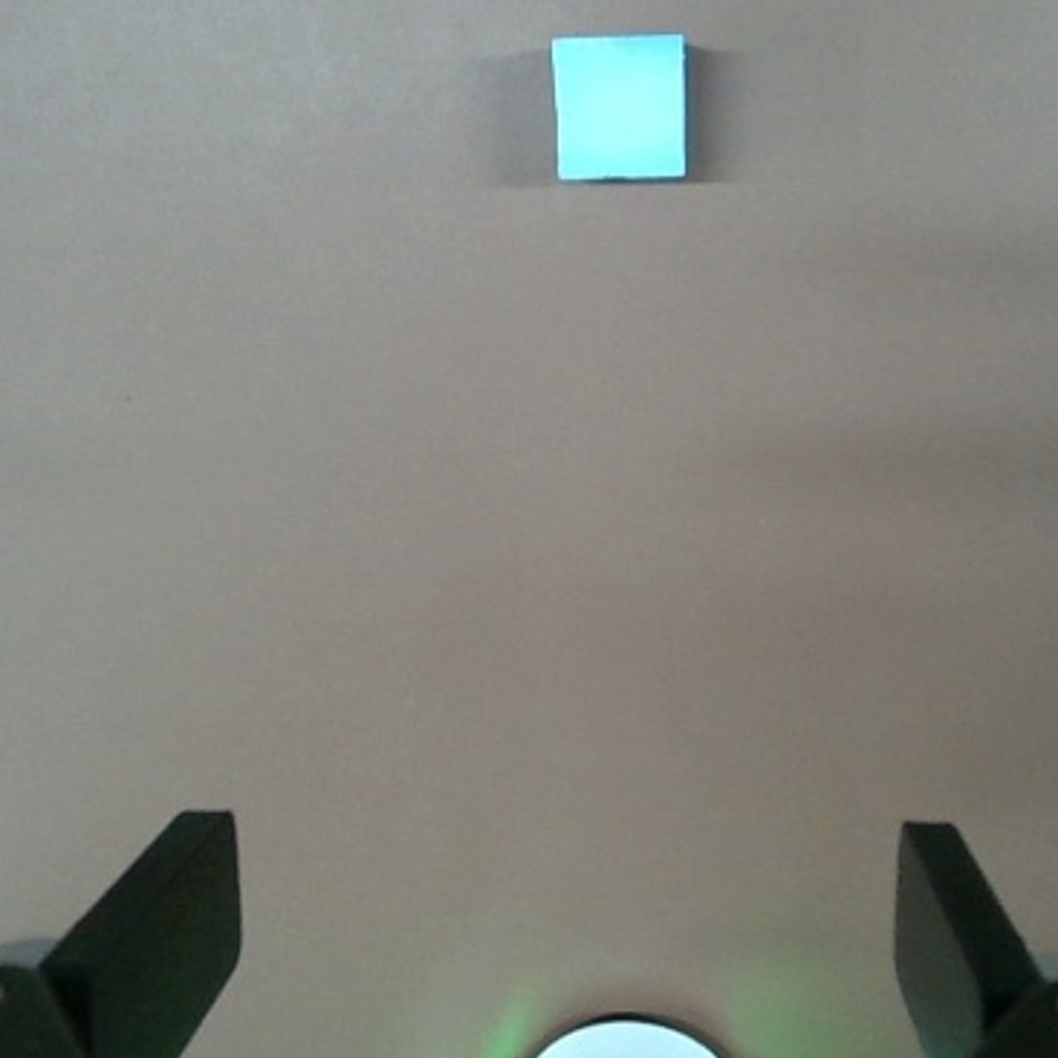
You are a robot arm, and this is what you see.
the small light sky-blue matte cube at (x=620, y=88) width, estimated: 5.7 cm
camera depth of the small light sky-blue matte cube at (x=620, y=88): 50.1 cm
